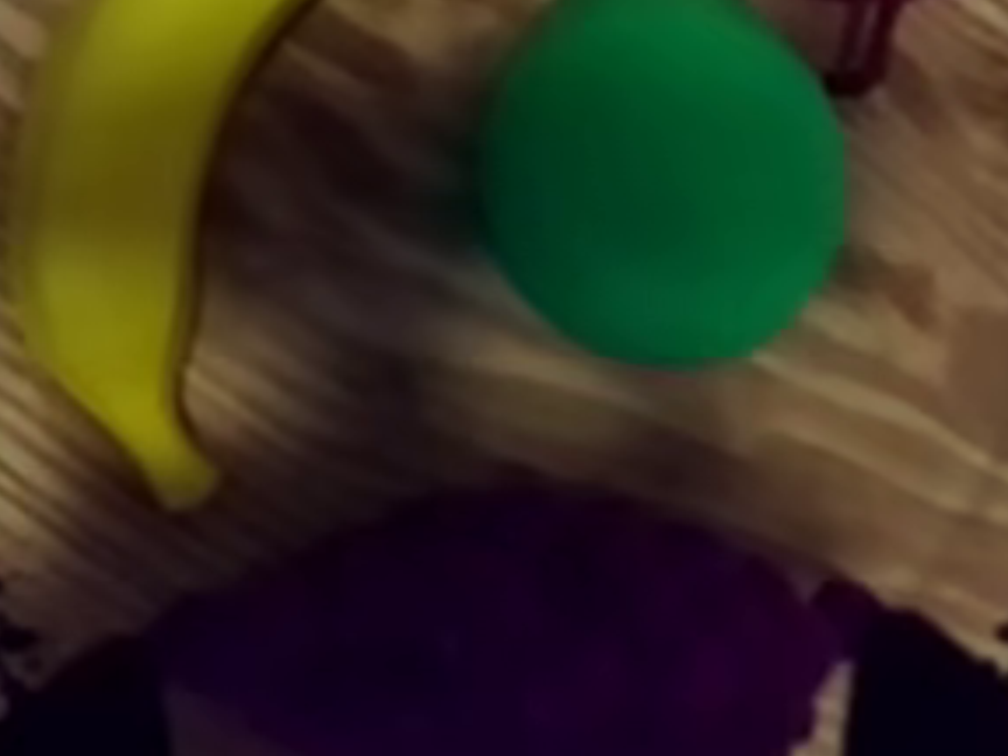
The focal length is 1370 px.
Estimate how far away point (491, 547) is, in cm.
21.5
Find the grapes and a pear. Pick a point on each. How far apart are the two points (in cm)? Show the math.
Grapes: pixel (509, 652), depth ≈ 20.9 cm
Pear: pixel (659, 176), depth ≈ 21.5 cm
Offset across the image ≈ 7.8 cm
Depth offset = 21.5 - 20.9 = 0.6 cm
Distance = sqrt(offset across the image^2 + depth offset^2) = sqrt(7.8^2 + 0.6^2) = 7.8 cm
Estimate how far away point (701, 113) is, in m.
0.21
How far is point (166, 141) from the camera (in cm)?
21.4
